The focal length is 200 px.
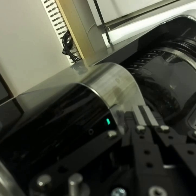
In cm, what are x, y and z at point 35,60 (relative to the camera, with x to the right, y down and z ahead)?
(-17.5, -10.4, 56.8)

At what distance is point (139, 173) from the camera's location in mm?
81

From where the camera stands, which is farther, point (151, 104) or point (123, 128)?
point (151, 104)

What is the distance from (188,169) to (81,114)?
8.8 centimetres

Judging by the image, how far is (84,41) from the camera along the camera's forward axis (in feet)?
1.971

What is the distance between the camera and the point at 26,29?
55.1cm

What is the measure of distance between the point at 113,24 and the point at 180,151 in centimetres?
62.6

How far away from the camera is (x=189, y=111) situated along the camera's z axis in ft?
0.847

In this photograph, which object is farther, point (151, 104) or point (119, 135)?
point (151, 104)

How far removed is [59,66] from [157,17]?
333mm

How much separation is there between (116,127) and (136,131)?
3.7 centimetres

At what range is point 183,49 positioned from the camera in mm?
326

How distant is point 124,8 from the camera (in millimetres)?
598

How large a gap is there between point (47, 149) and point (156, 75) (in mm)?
205

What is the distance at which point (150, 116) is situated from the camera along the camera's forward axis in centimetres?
15.0

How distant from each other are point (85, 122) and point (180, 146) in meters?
0.073

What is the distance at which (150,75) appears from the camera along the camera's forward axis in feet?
0.934

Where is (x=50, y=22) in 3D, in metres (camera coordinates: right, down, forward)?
(-0.142, -0.223, 0.600)

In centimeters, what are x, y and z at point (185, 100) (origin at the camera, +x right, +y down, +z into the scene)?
(12.7, 0.3, 28.6)

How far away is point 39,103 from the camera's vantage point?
0.162 m

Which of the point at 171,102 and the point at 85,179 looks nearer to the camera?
the point at 85,179

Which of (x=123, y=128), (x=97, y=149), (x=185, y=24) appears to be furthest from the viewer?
(x=185, y=24)

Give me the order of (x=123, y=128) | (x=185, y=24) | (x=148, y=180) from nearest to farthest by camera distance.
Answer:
(x=148, y=180), (x=123, y=128), (x=185, y=24)
